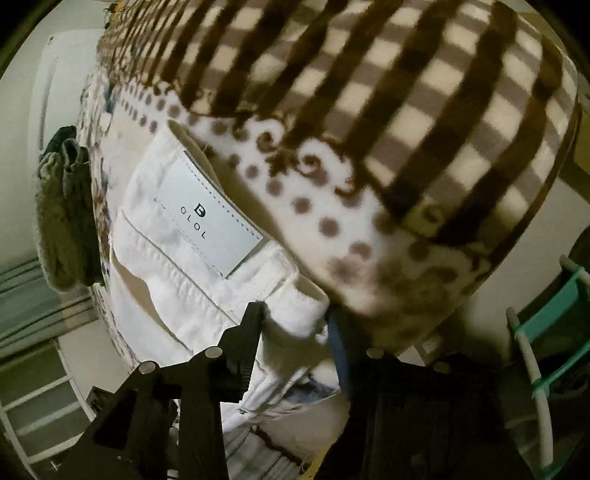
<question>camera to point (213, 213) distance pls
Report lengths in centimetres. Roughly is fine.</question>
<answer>10</answer>
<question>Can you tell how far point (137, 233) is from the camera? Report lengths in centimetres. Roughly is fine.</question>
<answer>14</answer>
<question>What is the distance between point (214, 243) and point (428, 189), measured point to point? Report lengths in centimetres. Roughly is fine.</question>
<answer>10</answer>
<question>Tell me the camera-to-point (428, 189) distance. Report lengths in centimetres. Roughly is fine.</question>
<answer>7</answer>
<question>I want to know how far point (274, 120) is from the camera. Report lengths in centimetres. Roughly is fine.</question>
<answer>8</answer>
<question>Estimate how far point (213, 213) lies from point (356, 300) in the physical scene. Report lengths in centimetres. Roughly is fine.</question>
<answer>8</answer>
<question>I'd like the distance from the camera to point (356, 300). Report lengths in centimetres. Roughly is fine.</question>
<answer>10</answer>
